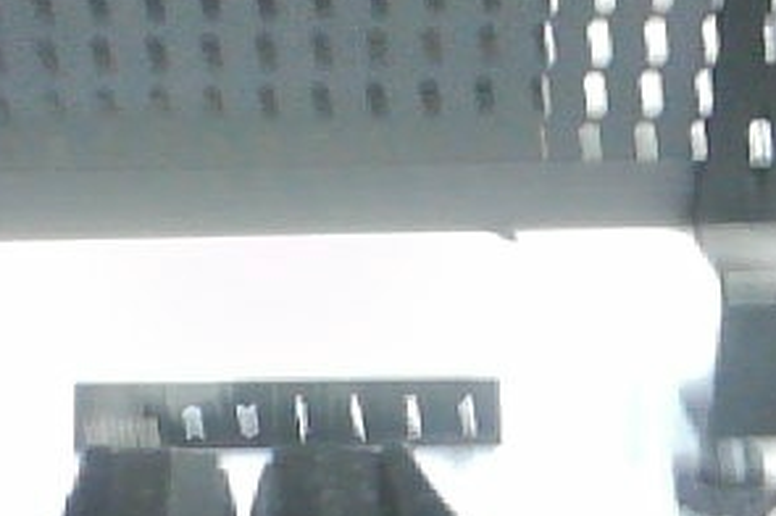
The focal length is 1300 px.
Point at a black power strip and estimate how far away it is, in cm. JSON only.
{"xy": [285, 412], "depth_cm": 39.0}
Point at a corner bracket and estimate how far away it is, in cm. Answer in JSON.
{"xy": [772, 211], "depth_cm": 39.1}
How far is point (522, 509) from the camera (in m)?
1.314
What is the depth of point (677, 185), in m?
0.394
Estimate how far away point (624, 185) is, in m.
0.395
